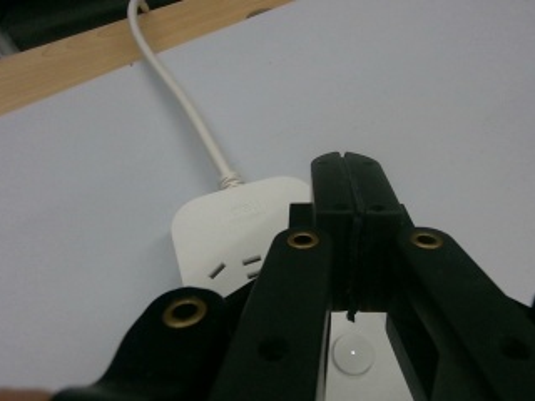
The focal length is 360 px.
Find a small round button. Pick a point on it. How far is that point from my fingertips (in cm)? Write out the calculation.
Where the fingertips would meet: pixel (332, 184), depth ≈ 10.8 cm
Small round button: pixel (355, 355), depth ≈ 13.2 cm
Forward = object depth − fingertip depth = 13.2 − 10.8 = 2.4 cm
Right of the fingertips ≈ 1.0 cm
Down from the fingertips ≈ 6.1 cm
Straight-line distance = √(forward² + right² + down²) = √(2.4² + 1.0² + 6.1²) = 6.6 cm
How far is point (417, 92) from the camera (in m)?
0.279
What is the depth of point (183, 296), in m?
0.064
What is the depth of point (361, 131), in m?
0.249
